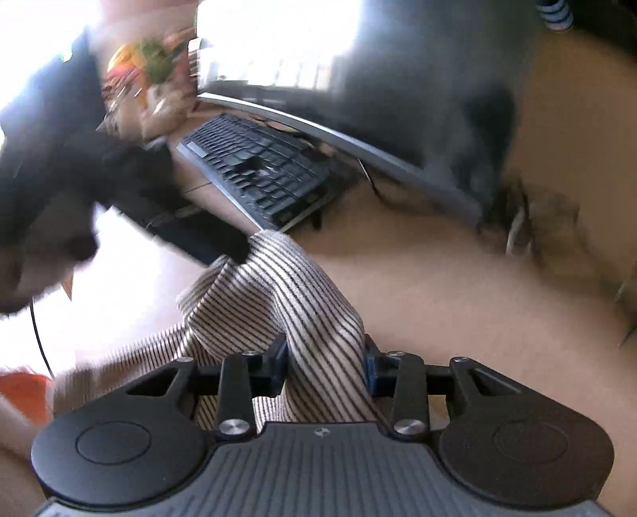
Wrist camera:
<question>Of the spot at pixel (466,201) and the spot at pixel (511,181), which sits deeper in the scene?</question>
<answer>spot at pixel (511,181)</answer>
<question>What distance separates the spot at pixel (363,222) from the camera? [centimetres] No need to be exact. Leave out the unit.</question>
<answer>37</answer>
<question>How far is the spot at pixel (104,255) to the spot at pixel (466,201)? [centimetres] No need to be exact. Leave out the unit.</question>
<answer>44</answer>
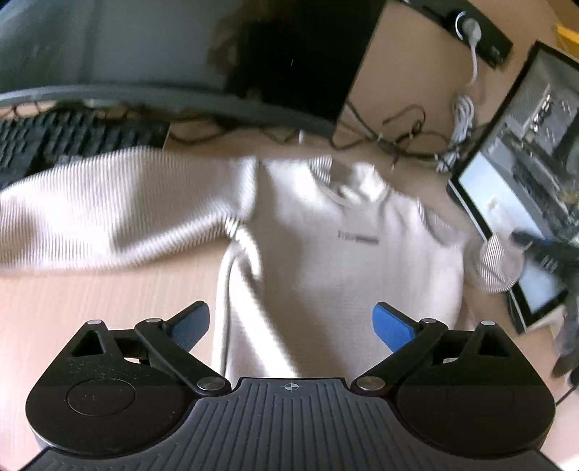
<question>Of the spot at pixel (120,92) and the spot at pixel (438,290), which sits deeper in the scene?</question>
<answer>spot at pixel (438,290)</answer>
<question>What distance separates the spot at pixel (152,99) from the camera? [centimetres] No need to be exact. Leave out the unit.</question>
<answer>20</answer>
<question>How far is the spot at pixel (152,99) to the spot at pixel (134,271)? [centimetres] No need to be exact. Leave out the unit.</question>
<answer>15</answer>
